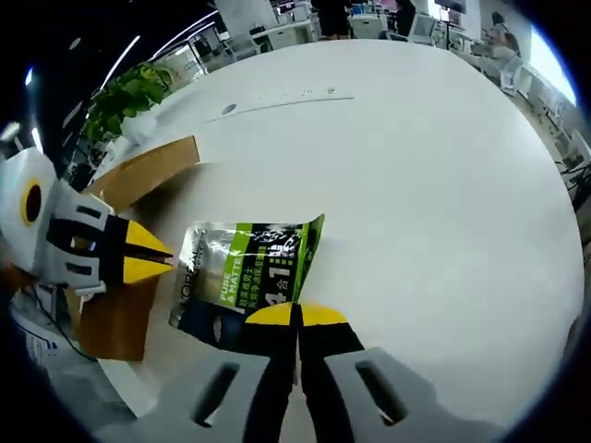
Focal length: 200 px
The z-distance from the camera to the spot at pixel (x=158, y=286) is 18 cm.
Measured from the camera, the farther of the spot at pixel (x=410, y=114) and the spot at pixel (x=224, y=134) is the spot at pixel (x=224, y=134).
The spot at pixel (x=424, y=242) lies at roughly 13 cm from the camera.
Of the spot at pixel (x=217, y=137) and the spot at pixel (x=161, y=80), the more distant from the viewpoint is the spot at pixel (x=161, y=80).
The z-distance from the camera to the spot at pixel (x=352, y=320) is 12 cm.
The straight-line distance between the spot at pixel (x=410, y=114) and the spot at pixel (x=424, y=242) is 18 cm.
